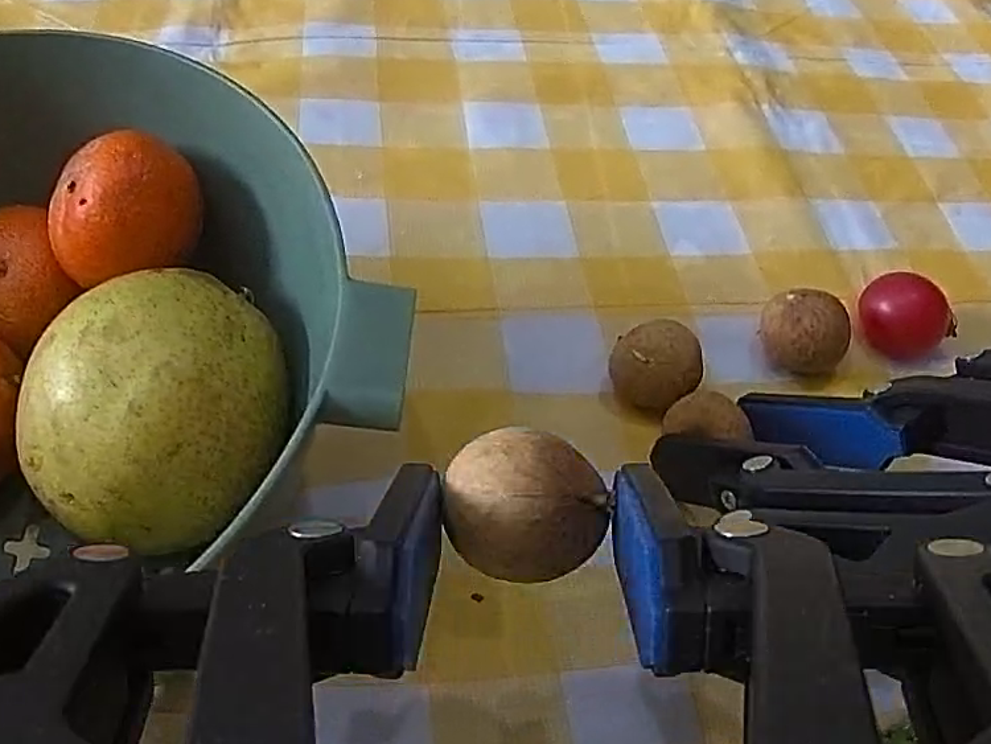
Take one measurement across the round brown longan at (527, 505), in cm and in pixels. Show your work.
Physical size ≈ 2.4 cm
Edge pixels: (522, 426), (532, 583)
Size in pixels = √((532 − 522)² + (583 − 426)²) = 157 px
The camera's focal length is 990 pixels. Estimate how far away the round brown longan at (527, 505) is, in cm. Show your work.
Depth = focal length × physical size ÷ size in pixels = 990 × 2.4 ÷ 157 = 15.1 cm
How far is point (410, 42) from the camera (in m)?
0.401
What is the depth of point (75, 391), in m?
0.192
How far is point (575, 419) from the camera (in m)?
0.276
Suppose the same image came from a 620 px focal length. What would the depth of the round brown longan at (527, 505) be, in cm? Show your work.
Depth = focal length × physical size ÷ size in pixels = 620 × 2.4 ÷ 157 = 9.5 cm
